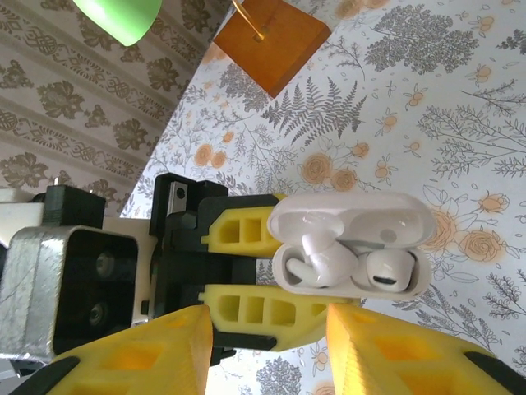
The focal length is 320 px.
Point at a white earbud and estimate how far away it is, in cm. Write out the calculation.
Location: (333, 265)
Edges: (303, 245), (345, 280)
Apparent size = sqrt((345 - 303)^2 + (280 - 245)^2) = 55 px
Actual size ≈ 2.0 cm
Distance from the camera = focal length * actual size / apparent size = 320 * 2.0 / 55 = 11.6 cm
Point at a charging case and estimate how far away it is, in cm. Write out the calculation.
Location: (367, 222)
Edges: (278, 240), (416, 247)
Apparent size = sqrt((416 - 278)^2 + (247 - 240)^2) = 138 px
Actual size ≈ 5.2 cm
Distance from the camera = focal length * actual size / apparent size = 320 * 5.2 / 138 = 12.1 cm
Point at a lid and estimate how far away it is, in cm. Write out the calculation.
Location: (395, 220)
Edges: (269, 219), (433, 219)
Apparent size = 433 - 269 = 164 px
Actual size ≈ 5.8 cm
Distance from the camera = focal length * actual size / apparent size = 320 * 5.8 / 164 = 11.3 cm
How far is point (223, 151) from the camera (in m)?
0.50
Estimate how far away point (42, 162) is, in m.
0.58
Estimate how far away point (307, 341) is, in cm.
12.8
